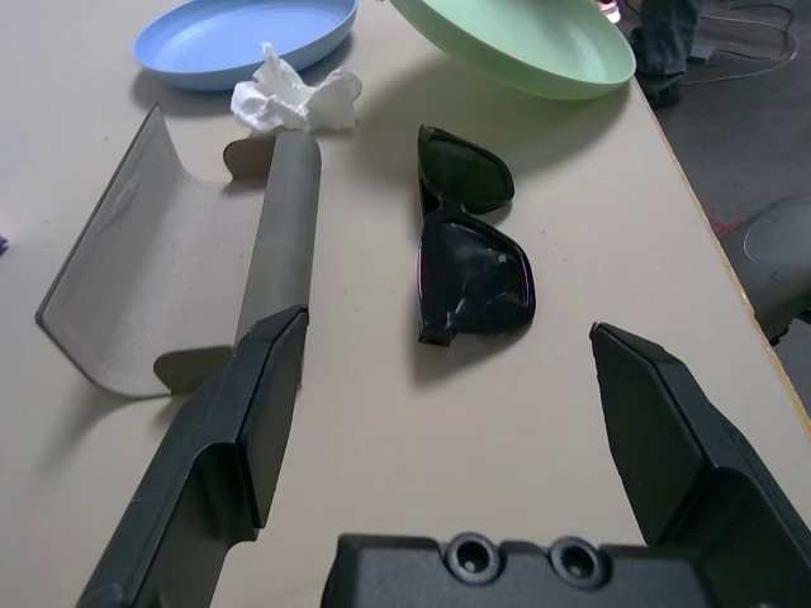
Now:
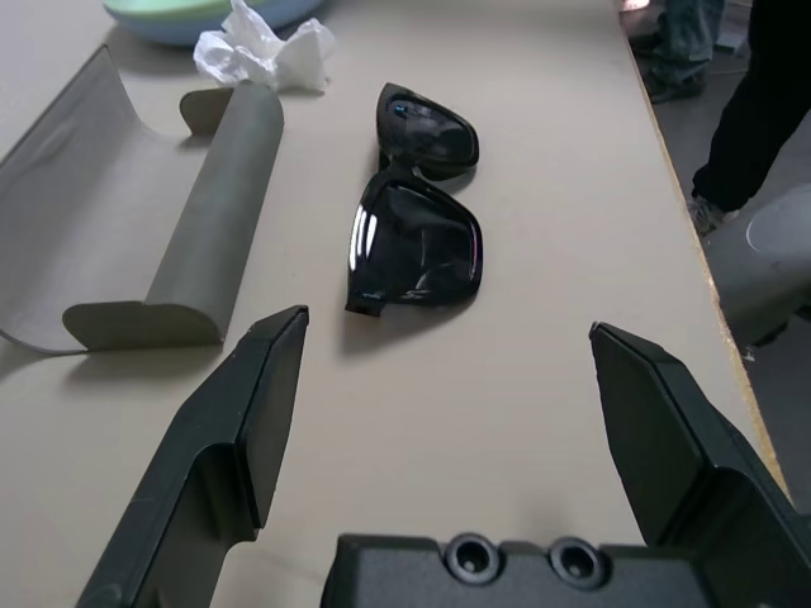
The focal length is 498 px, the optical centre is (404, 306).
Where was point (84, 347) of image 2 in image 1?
[168, 391]
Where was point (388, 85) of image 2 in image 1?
[423, 127]
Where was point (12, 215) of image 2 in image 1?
[96, 270]
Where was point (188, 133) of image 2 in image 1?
[229, 178]
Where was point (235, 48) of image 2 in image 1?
[269, 97]
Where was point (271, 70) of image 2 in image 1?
[304, 115]
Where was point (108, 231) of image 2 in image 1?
[168, 277]
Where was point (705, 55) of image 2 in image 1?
[679, 67]
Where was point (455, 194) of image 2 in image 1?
[498, 226]
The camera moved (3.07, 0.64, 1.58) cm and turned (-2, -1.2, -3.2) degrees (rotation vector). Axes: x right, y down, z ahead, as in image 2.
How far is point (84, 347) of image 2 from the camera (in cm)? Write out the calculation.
In image 1: (168, 391)
Lens distortion: small
Corrected for the turn = (168, 391) rotated by (2, 1.2, 3.2) degrees = (178, 360)
Shift in x = 178 - 84 = 94 px
Pixels from centre = 178 - 404 = -226 px
Depth = (focal length * move right - pixels from centre * move ahead) / shift = (498 * 3.07 - (-226) * 1.58) / 94 = (1528.86 - (-357.08)) / 94 = 1885.94 / 94 = 20.1 cm
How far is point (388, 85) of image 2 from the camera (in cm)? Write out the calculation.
In image 1: (423, 127)
Lens distortion: small
Corrected for the turn = (423, 127) rotated by (2, 1.2, 3.2) degrees = (444, 109)
Shift in x = 444 - 388 = 56 px
Pixels from centre = 444 - 404 = 40 px
Depth = (focal length * move right - pixels from centre * move ahead) / shift = (498 * 3.07 - 40 * 1.58) / 56 = (1528.86 - 63.2) / 56 = 1465.66 / 56 = 26.2 cm
